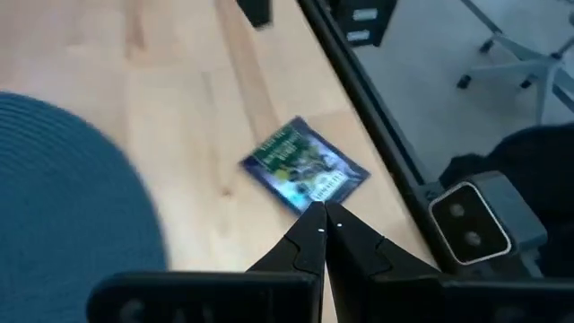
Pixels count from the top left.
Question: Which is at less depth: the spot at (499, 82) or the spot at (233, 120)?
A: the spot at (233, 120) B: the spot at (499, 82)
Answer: A: the spot at (233, 120)

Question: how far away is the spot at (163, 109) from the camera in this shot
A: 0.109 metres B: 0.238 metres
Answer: B: 0.238 metres

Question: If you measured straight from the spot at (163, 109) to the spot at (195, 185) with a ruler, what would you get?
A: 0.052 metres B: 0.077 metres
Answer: B: 0.077 metres

